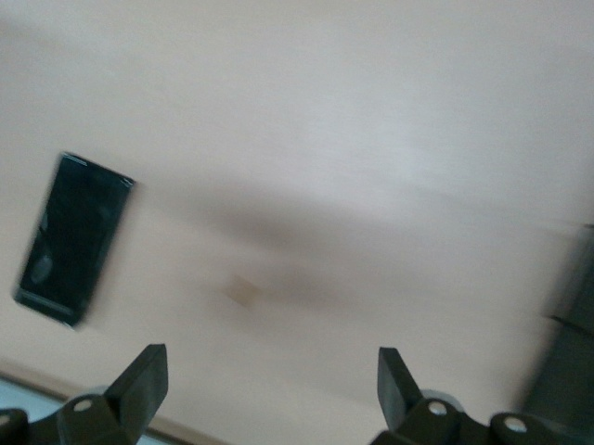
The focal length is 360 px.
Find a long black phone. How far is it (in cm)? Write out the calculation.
Position in the image: (79, 220)
Edge pixels: (38, 227), (107, 253)
Size in the image = √((107 - 38)² + (253 - 227)²) = 74 px
True size ≈ 7.2 cm
Distance from the camera = focal length · true size / size in the image = 360 · 7.2 / 74 = 35.0 cm
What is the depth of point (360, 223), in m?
0.328
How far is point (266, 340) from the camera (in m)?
0.348
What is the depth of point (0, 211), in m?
0.348
